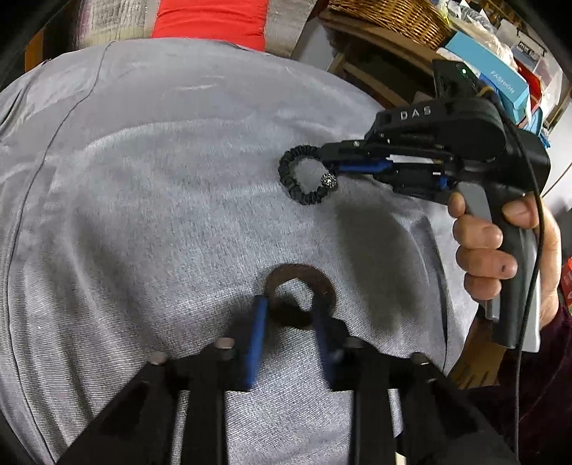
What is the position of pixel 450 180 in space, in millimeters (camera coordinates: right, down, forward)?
(116, -46, 118)

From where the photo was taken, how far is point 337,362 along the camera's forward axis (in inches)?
2.94

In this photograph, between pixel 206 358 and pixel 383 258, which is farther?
pixel 383 258

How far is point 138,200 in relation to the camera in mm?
133

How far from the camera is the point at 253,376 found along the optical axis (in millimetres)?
72

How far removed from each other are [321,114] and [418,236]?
0.23 meters

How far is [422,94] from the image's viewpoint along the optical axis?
0.58m

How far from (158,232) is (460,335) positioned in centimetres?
29.0

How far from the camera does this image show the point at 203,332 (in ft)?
0.35

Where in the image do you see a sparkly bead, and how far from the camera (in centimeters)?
(329, 180), 18.9 centimeters

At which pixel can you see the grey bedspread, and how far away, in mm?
(150, 186), 142 mm

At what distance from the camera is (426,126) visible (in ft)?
0.30

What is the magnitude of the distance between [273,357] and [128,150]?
0.692 feet

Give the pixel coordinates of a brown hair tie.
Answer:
[300,286]

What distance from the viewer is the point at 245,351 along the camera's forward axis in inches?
3.14

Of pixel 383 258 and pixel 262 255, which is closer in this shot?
pixel 262 255

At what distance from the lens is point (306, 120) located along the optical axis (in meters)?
0.26

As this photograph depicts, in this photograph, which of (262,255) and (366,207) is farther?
(366,207)

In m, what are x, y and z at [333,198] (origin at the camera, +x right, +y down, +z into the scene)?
(0.043, -0.042, 0.191)

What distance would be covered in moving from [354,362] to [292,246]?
0.10m
